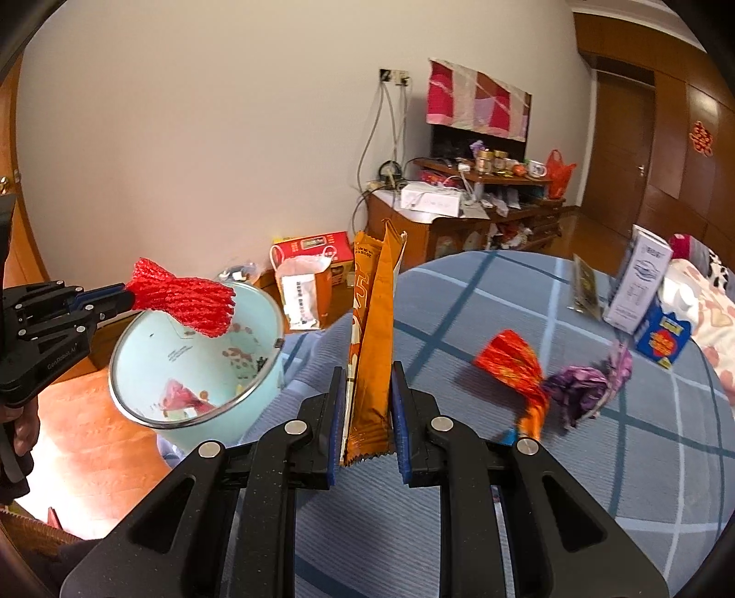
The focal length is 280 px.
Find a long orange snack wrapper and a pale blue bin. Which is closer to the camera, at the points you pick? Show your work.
Long orange snack wrapper: pixel (376, 258), depth ≈ 15.6 cm
Pale blue bin: pixel (179, 382), depth ≈ 32.6 cm
Comparison: 15.6 < 32.6
Answer: long orange snack wrapper
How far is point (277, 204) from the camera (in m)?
1.245
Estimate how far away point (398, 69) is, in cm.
109.8
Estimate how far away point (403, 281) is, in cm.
32.8
